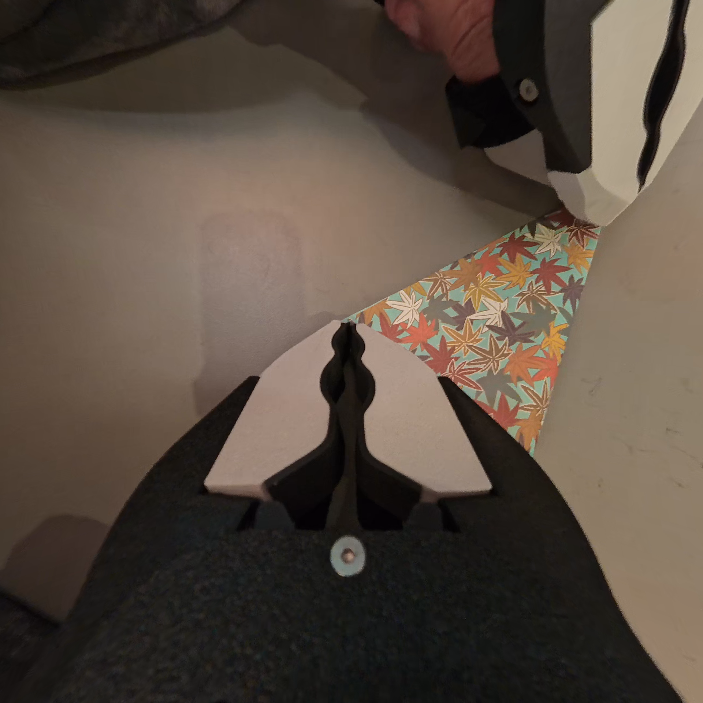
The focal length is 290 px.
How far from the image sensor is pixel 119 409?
0.151 metres

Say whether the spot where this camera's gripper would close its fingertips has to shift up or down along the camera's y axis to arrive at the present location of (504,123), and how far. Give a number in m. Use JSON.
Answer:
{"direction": "up", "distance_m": 0.072}

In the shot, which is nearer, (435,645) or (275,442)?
(435,645)

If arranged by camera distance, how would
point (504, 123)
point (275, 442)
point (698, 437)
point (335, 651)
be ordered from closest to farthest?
point (335, 651), point (275, 442), point (504, 123), point (698, 437)

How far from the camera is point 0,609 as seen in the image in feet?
0.485

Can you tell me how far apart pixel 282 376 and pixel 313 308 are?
62 millimetres

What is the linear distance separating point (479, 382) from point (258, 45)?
20.4cm

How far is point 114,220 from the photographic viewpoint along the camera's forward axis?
0.498 ft

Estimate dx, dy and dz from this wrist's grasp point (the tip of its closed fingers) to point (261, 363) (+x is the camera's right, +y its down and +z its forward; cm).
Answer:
(-4.5, 1.6, 0.7)

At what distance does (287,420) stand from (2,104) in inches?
9.12

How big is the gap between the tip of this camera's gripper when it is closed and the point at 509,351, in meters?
0.080

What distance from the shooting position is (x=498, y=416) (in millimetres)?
146

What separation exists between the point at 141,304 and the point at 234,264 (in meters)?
0.052

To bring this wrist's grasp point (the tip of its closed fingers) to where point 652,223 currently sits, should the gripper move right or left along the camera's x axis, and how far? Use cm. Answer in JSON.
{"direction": "right", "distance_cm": 14.8}

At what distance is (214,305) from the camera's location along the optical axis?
0.150 meters

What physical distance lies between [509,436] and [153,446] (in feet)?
0.531

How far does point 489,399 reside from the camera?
14.6 cm

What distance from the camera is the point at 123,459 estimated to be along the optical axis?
0.150 metres

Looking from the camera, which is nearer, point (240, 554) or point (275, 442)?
point (240, 554)

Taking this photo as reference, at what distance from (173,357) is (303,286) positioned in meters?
0.076

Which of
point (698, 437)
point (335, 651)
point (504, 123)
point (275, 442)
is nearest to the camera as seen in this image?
point (335, 651)

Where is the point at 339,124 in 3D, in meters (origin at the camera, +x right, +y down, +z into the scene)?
(-0.006, -0.115, 0.149)

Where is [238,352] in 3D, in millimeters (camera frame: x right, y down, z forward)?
(-58, 1, 150)

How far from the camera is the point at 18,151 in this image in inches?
6.01

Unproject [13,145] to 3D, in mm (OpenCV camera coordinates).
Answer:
(-175, -107, 153)

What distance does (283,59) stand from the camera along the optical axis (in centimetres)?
15.0
